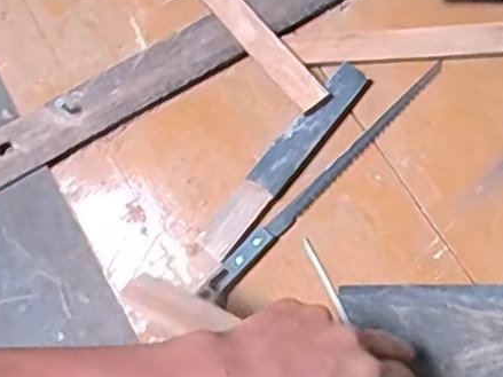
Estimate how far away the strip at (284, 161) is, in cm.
58.2
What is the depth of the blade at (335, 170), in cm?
58.2
